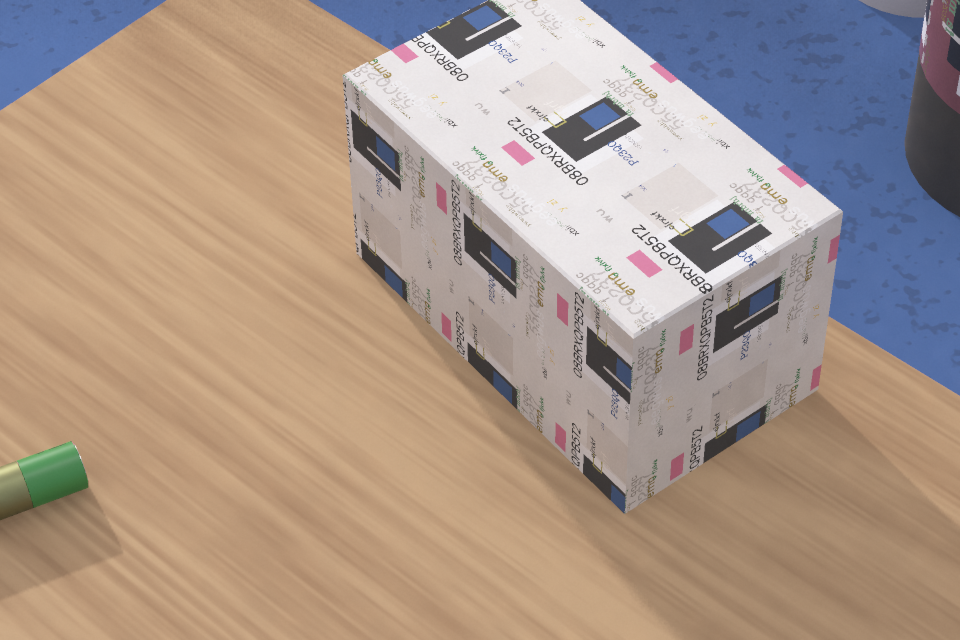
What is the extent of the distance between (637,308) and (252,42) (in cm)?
24.1

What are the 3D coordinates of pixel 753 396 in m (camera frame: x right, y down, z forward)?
(0.078, 0.022, 0.673)

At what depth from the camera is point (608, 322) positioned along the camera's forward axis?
61.8 cm

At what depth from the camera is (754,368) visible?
0.663 meters

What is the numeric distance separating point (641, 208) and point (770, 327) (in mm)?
51

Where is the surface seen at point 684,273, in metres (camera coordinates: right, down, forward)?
(0.054, -0.012, 0.625)

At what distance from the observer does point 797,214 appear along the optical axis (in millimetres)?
639

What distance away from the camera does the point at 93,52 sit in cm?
80.3

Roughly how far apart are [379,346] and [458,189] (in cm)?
7.6

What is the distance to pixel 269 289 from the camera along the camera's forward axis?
728 millimetres

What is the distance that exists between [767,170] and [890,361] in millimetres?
87

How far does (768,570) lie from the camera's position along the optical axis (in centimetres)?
65.3

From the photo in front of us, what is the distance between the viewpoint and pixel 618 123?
66.4 cm

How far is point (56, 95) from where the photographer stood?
0.789m

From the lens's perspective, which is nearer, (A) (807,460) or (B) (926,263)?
(A) (807,460)

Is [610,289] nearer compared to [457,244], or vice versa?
[610,289]

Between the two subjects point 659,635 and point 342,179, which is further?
point 342,179
